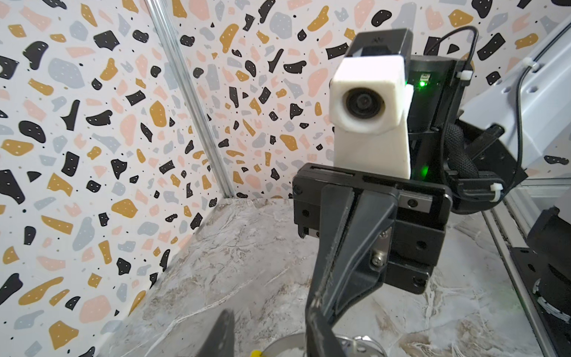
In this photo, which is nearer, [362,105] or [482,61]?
[362,105]

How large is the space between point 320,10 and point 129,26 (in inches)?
18.28

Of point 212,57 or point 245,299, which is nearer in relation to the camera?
point 245,299

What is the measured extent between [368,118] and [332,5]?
0.54m

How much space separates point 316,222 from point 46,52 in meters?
0.59

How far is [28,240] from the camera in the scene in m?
0.41

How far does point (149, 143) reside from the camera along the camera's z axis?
64.0cm

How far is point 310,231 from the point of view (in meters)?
0.22

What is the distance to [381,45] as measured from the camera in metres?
0.13

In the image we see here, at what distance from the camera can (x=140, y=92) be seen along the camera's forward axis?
0.62 metres

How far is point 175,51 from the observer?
704 millimetres

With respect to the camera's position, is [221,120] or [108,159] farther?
[221,120]

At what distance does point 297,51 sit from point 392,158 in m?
0.55

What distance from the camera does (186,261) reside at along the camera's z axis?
2.132 ft

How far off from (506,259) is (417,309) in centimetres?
19.0

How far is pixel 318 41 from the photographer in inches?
23.99

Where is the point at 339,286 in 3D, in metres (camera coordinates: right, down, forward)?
(0.026, 0.051, 0.125)

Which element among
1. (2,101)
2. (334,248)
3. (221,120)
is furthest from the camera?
(221,120)

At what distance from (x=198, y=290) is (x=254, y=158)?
0.42 metres

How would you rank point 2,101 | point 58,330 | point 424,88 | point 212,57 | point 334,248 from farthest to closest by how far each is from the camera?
1. point 212,57
2. point 58,330
3. point 2,101
4. point 424,88
5. point 334,248

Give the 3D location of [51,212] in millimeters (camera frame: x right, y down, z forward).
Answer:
(-444, 59, 438)

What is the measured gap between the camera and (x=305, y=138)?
2.432 feet

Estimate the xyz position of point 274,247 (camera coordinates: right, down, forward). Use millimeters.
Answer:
(-31, 163, 620)
